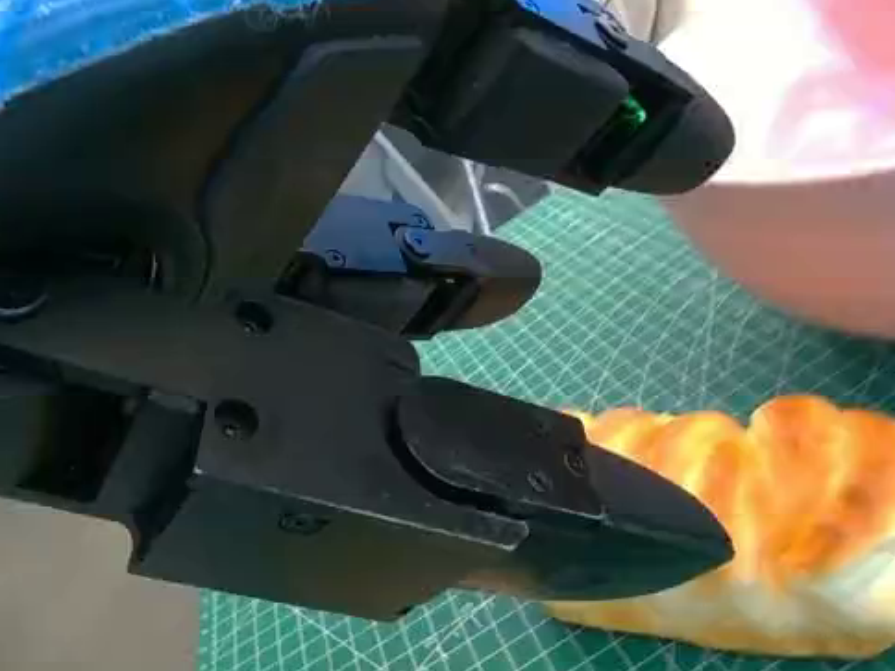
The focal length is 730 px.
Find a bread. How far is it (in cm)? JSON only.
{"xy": [777, 524], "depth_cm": 15.9}
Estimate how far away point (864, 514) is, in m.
0.151
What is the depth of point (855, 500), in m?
0.153
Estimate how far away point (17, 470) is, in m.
0.065
